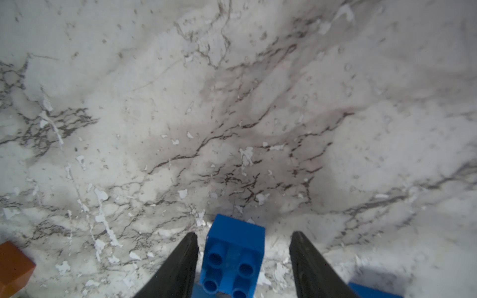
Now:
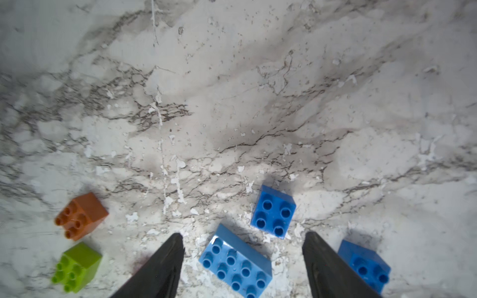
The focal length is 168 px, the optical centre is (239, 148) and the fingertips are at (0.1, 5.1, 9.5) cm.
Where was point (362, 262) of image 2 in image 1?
out of view
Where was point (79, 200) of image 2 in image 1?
out of view
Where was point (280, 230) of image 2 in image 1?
[241, 293]
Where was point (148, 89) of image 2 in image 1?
[29, 92]
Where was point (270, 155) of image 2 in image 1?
[222, 168]
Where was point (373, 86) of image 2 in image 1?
[388, 19]
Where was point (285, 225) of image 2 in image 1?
[250, 283]
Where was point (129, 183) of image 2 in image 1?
[46, 226]
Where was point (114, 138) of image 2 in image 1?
[11, 170]
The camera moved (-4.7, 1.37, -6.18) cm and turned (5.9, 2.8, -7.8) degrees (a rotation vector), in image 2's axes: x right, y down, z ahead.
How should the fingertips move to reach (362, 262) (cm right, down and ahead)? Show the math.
In image 1: out of view, so can't triangulate
Estimated depth ≈ 13.6 cm
Right of the camera ≈ 10.0 cm
Down from the camera ≈ 8.7 cm
From the fingertips = (right, down, depth) - fingertips = (10.0, 8.7, 13.6) - (0.1, 5.1, 9.5) = (9.9, 3.6, 4.1) cm
Is that point where the fingertips would close? no
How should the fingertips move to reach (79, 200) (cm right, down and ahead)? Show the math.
In image 1: out of view, so can't triangulate
Estimated depth ≈ 17.2 cm
Right of the camera ≈ -16.6 cm
Down from the camera ≈ 5.0 cm
From the fingertips = (right, down, depth) - fingertips = (-16.6, 5.0, 17.2) - (0.1, 5.1, 9.5) = (-16.7, -0.1, 7.7) cm
Is that point where the fingertips would close? no
